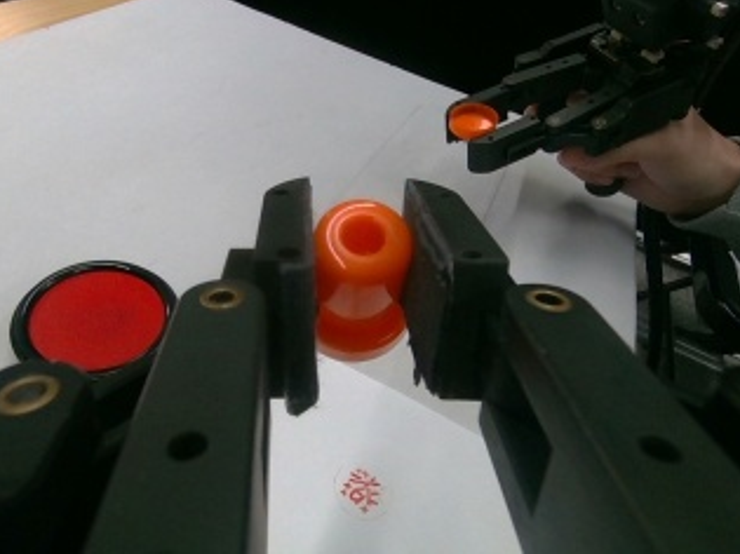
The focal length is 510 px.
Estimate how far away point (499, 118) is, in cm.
31.0
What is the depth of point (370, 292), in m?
0.094
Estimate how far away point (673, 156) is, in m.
0.291
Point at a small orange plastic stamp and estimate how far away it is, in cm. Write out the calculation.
Location: (360, 231)
Edges: (364, 200), (364, 360)
Size in the image = 360 - 200 = 160 px
Actual size: about 3.2 cm
Distance = focal length * actual size / size in the image = 510 * 3.2 / 160 = 10.2 cm
